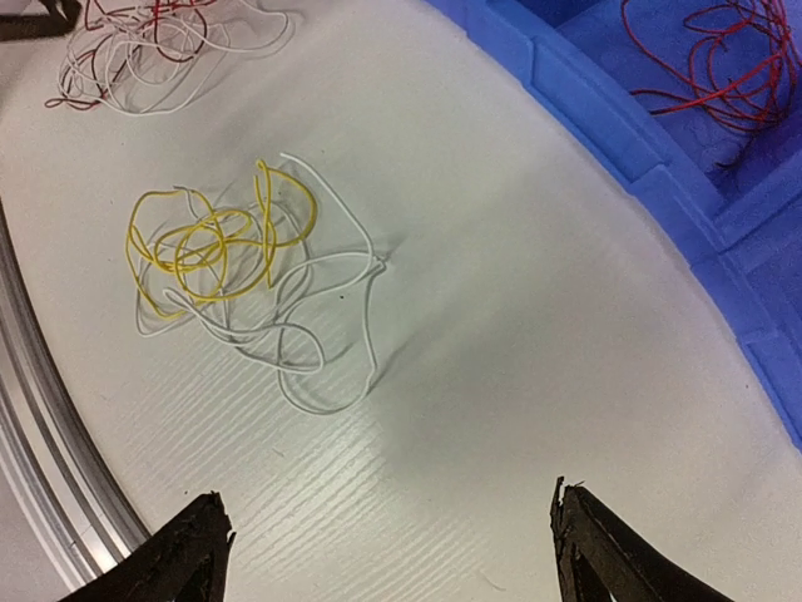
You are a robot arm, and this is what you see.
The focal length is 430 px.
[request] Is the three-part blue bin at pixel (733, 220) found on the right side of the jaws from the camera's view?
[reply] yes
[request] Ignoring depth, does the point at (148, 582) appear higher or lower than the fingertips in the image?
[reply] Lower.
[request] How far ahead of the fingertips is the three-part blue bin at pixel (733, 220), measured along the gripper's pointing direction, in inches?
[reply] Approx. 2.2 in.
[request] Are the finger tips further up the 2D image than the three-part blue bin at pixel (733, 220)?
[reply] No.
